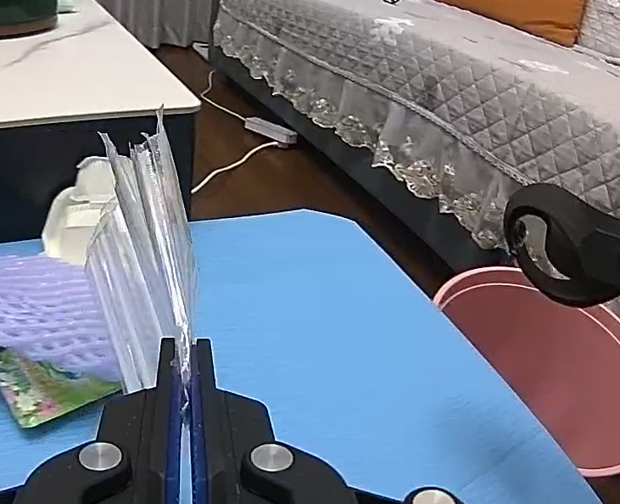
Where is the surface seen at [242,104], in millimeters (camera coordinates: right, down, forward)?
(-200, -459, 1579)

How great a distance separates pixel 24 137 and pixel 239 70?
133.5 centimetres

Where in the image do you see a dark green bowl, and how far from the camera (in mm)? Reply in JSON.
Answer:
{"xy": [5, 9], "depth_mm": 488}

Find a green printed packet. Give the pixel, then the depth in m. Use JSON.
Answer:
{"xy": [42, 386], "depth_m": 0.239}

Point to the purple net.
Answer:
(25, 315)

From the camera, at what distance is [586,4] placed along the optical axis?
3.783ft

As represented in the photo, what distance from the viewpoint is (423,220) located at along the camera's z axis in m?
0.946

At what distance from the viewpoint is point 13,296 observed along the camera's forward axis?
0.788 feet

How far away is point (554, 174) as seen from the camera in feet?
2.217

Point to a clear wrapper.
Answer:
(149,254)

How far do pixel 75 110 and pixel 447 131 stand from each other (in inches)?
25.86

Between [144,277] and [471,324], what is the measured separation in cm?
44.4

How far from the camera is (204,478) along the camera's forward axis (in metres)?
0.079

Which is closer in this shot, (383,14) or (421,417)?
(421,417)

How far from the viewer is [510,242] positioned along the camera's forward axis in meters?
0.215

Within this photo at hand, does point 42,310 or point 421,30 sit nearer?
point 42,310

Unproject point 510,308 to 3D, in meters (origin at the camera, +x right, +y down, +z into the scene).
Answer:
(0.214, 0.060, 0.522)

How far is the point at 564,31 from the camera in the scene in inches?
45.41

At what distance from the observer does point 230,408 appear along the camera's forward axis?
9.6 centimetres

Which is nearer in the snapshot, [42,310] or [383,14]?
[42,310]

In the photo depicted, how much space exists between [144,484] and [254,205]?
3.342 feet
